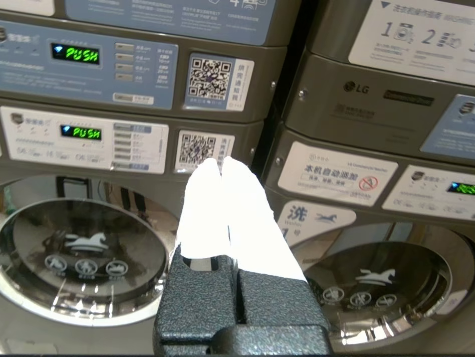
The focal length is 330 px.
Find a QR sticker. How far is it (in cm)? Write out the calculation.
Pixel: (211, 71)
Edge pixels: (207, 98), (212, 59)
Span in pixels = √((212 − 207)² + (98 − 59)²) = 39 px
Physical span ≈ 6.1 cm
Depth = focal length × physical span ÷ span in pixels = 330 × 6.1 ÷ 39 = 51.6 cm
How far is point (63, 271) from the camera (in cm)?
82.0
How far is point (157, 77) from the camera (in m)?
0.50
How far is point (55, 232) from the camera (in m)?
0.74
